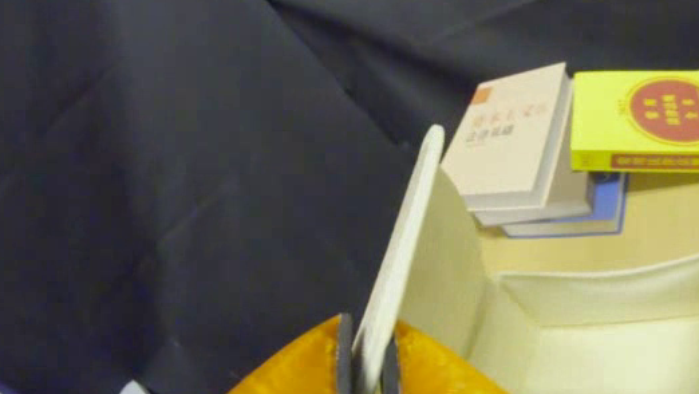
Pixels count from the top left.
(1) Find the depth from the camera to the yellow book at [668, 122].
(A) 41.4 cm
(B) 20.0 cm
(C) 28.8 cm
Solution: A
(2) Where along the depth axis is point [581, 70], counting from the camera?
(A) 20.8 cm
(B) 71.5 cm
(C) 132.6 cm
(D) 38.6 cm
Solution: B
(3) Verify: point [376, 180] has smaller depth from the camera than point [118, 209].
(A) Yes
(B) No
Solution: B
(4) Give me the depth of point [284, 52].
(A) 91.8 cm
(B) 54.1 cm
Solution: A
